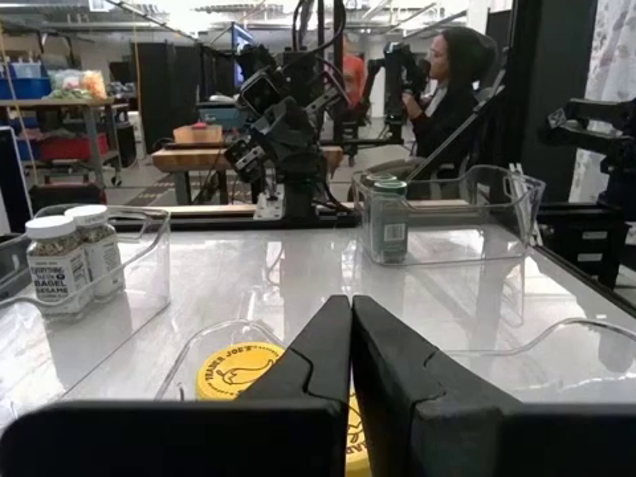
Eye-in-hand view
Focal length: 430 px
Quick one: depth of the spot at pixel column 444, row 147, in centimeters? 75.0
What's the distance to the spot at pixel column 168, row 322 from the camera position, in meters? 0.471
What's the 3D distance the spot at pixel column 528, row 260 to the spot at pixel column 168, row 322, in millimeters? 507
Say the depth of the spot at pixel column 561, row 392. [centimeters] 36.0
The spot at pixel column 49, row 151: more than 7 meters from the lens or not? No.
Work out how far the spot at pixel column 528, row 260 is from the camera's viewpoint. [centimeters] 63.6
